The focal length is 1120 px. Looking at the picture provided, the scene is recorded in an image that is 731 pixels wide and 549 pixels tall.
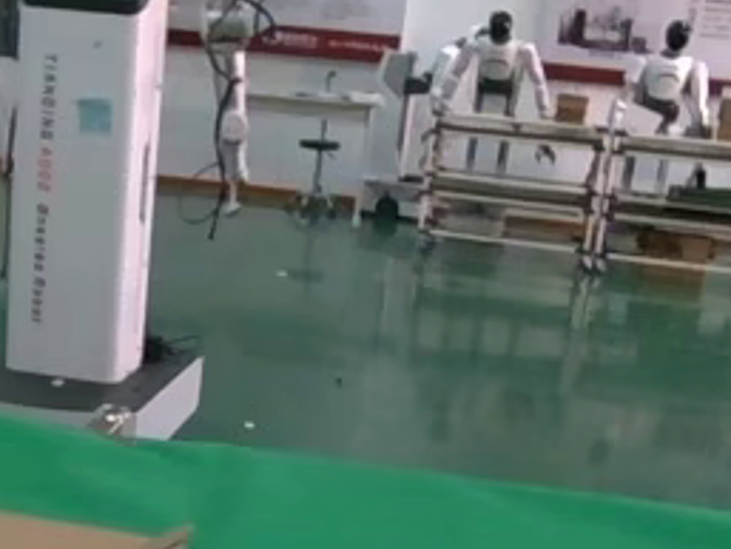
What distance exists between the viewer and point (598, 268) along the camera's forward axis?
20.215 ft

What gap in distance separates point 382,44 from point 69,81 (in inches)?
169.92

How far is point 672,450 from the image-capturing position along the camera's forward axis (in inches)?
137.26

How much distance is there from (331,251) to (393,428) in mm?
2558

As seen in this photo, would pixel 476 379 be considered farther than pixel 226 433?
Yes

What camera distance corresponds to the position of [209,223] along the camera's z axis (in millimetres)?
6178

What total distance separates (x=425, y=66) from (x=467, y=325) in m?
2.250

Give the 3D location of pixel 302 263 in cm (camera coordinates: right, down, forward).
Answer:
(-31.8, -5.0, 559.6)

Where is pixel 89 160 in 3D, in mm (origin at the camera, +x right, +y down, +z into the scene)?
(-628, -257, 2532)

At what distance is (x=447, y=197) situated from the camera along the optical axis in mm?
6426

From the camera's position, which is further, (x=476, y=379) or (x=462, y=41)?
(x=462, y=41)

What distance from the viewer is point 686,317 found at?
17.657ft

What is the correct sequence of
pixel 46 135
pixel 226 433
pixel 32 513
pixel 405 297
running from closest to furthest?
pixel 32 513 < pixel 46 135 < pixel 226 433 < pixel 405 297

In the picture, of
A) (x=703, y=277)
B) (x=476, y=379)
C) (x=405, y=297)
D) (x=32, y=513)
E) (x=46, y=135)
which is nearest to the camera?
(x=32, y=513)

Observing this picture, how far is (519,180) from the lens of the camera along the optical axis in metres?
6.374

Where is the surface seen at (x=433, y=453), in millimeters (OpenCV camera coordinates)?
(195, 523, 3244)

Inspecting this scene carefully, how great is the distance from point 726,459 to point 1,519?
10.384ft

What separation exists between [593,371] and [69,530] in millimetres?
3806

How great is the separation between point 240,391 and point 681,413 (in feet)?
4.993

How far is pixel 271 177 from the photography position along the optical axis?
680.1 cm

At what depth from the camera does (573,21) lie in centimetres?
662.1

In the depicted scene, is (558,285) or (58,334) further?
(558,285)

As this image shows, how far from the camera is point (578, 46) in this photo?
6.631 m
